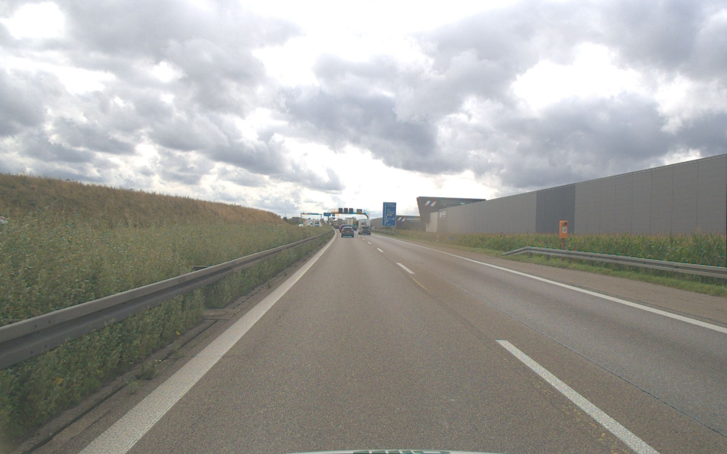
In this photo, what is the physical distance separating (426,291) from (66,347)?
1036 cm

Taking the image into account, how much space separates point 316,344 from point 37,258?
3453 millimetres

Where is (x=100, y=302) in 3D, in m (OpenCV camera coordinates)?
(-2.59, 0.72, 5.88)

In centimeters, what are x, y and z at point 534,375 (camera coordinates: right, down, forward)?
(171, 151, 635)

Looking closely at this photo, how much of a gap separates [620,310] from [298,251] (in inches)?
692

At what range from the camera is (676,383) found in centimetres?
615

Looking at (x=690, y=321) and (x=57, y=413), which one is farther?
(x=690, y=321)

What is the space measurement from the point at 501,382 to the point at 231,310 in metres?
6.26

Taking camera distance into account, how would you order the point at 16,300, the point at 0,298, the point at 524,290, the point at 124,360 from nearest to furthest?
the point at 0,298
the point at 16,300
the point at 124,360
the point at 524,290

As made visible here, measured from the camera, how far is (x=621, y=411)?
16.9 feet

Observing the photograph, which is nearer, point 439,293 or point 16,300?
point 16,300

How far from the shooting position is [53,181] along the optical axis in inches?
2273

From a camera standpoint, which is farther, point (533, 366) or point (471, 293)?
point (471, 293)

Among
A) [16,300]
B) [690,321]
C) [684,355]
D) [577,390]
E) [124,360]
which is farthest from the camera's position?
[690,321]

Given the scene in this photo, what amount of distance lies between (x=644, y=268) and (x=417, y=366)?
722 inches

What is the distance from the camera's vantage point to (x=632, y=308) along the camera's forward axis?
39.7 feet

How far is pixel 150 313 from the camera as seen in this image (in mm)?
7171

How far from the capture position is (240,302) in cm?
1246

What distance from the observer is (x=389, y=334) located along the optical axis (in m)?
8.82

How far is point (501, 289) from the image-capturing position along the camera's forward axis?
49.9 feet

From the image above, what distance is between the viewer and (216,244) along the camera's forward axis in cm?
1348

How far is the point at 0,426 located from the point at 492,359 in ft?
16.3

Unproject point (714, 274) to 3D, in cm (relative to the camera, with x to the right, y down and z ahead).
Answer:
(1037, 147, 1838)
